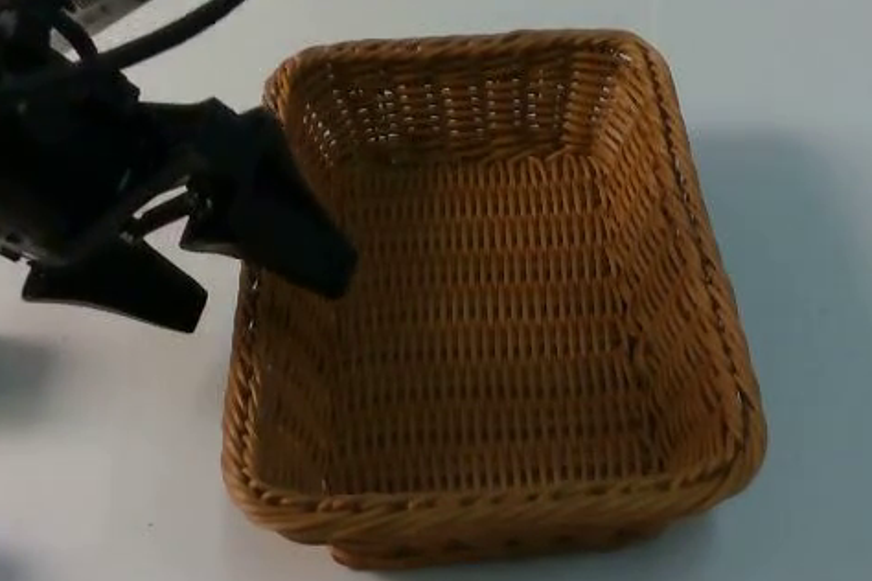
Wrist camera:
Q: Width of the basket greater than 50 cm?
A: nope
Q: How far off is the basket from whoever took this picture, in cm?
A: roughly 50.6 cm
